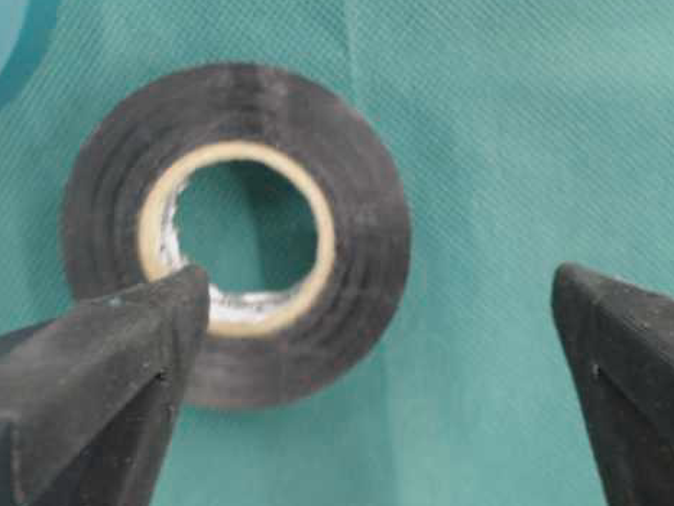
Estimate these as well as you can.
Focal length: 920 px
> How far away from the viewer does point x=583, y=193 sit?
a: 8.8 cm
b: 5.9 cm
c: 19.6 cm
d: 13.2 cm
c
> How much extra depth does point x=399, y=344 have over point x=200, y=297?
a: 1.2 cm
b: 4.5 cm
c: 0.6 cm
d: 2.4 cm
b
> Tell me the distance between point x=207, y=86 and point x=10, y=327.
a: 7.0 cm
b: 28.8 cm
c: 18.0 cm
d: 11.3 cm
a
> Estimate the real-world distance between point x=200, y=297 and point x=583, y=193.
a: 18.2 cm
b: 8.8 cm
c: 4.3 cm
d: 2.1 cm
b
> Find the distance between point x=216, y=109 and the camera.
a: 17.8 cm
b: 41.6 cm
c: 63.6 cm
d: 27.2 cm
a
> Give an estimate of the distance between point x=216, y=109 and point x=399, y=344.
a: 6.4 cm
b: 64.4 cm
c: 29.9 cm
d: 13.9 cm
a
